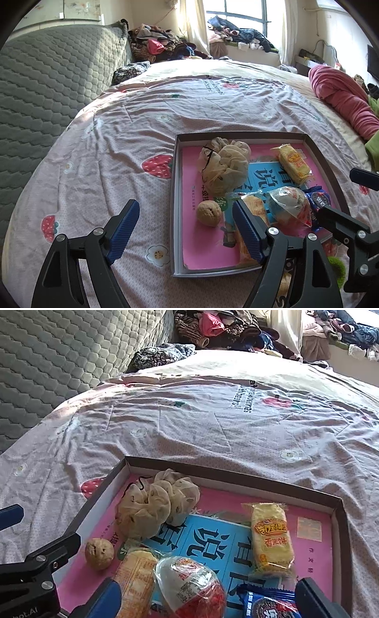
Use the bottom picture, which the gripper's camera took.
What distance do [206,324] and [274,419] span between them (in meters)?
1.28

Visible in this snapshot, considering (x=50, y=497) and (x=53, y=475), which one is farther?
(x=53, y=475)

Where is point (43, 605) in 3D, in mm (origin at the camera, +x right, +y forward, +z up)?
(-81, 86, -68)

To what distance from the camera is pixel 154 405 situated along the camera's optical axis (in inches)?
20.83

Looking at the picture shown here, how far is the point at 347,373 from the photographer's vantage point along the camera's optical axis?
6.287 feet

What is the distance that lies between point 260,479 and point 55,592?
0.25m

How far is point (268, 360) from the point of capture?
3.662ft

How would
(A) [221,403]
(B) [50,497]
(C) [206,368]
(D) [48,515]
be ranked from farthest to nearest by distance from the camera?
(C) [206,368]
(A) [221,403]
(B) [50,497]
(D) [48,515]

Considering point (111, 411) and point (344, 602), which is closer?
point (344, 602)

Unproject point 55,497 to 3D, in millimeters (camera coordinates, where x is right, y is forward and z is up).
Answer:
(-215, 318, -41)

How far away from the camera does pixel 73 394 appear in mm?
767

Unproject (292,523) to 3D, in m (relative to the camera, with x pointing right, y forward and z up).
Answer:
(0.123, 0.248, -0.067)

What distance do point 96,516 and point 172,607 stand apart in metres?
0.17

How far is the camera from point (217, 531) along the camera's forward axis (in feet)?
0.81

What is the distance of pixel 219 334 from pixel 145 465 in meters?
1.49

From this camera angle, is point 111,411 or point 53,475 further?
point 111,411

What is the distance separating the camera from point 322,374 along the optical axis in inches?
39.52

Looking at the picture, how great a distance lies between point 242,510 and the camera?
269mm

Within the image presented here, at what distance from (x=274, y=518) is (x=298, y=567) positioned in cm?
5.9

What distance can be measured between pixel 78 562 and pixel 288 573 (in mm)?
229

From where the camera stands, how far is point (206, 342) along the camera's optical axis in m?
1.44

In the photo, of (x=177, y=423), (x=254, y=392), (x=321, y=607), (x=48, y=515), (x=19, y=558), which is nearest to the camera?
(x=321, y=607)

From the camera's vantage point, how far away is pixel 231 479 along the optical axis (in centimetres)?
29.0
